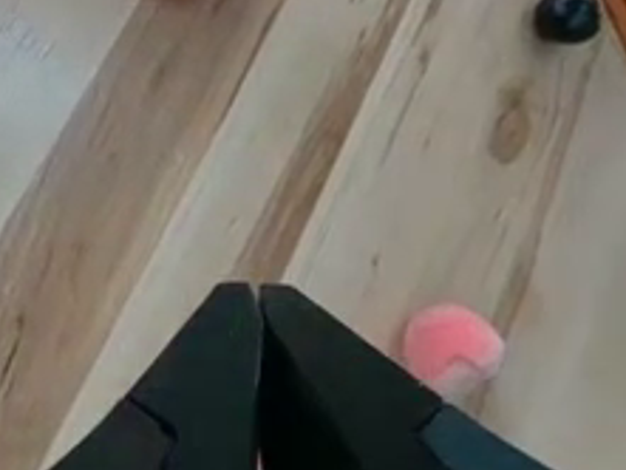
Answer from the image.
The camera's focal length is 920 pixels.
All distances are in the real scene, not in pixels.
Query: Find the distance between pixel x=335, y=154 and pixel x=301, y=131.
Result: 1.5 centimetres.
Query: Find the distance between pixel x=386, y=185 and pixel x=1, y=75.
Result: 14.2 centimetres.
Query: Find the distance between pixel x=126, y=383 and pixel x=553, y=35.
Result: 22.7 centimetres.
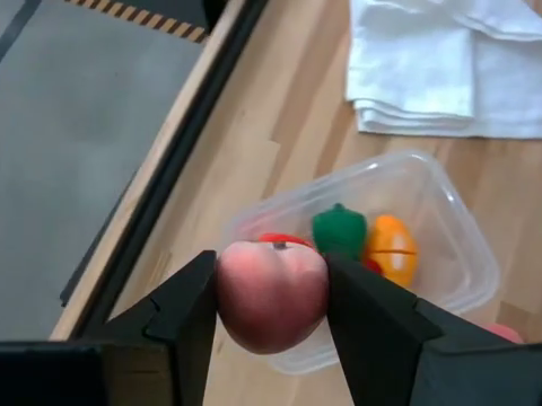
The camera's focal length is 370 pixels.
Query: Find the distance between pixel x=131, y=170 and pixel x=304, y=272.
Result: 132.1 centimetres.
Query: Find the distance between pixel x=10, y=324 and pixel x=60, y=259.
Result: 26.2 centimetres.
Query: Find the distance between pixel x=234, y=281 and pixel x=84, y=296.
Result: 30.4 centimetres.
